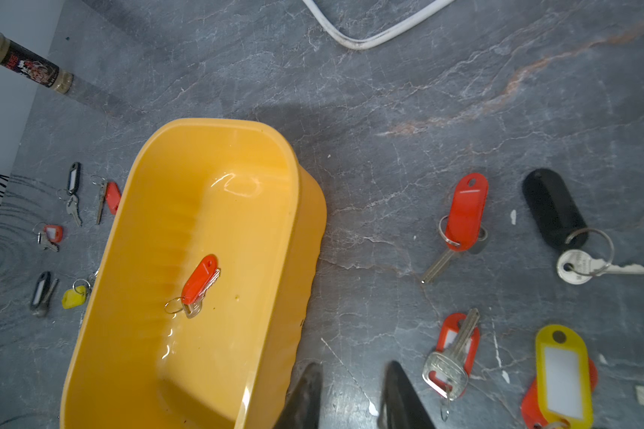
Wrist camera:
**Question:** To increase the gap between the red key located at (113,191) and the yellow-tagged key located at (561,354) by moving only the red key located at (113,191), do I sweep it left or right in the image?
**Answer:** left

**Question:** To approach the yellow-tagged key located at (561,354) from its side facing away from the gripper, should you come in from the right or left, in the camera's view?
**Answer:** right

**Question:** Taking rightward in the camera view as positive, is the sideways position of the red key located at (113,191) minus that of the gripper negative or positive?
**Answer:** negative

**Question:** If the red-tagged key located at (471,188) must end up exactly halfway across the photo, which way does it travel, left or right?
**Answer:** left

